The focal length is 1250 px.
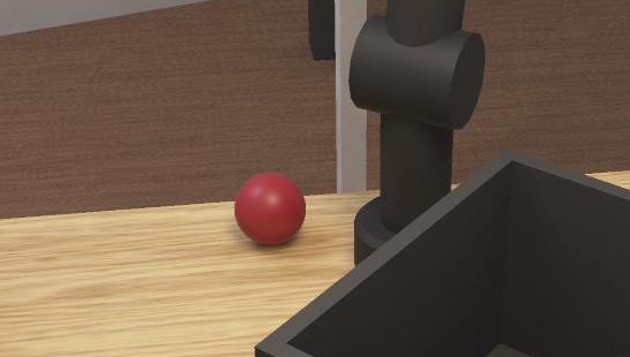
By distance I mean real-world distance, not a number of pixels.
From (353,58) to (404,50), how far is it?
29mm

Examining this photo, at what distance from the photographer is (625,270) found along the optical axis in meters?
0.61

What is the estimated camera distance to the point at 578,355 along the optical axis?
25.90 inches

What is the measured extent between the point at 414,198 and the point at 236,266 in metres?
0.12

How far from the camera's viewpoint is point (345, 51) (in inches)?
80.09

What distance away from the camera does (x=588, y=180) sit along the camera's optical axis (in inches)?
24.10

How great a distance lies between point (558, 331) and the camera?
66.0cm

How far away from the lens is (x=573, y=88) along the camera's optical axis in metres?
2.74

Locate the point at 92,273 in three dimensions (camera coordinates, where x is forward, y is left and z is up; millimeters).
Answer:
(762, 134, -57)

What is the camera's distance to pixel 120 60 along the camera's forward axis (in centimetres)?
289.7

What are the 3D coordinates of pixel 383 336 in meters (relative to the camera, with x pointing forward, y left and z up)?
(0.576, -0.031, -0.073)

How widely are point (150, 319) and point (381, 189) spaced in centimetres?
15.2

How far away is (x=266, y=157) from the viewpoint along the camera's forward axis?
8.208 feet

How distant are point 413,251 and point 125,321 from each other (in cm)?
21.7
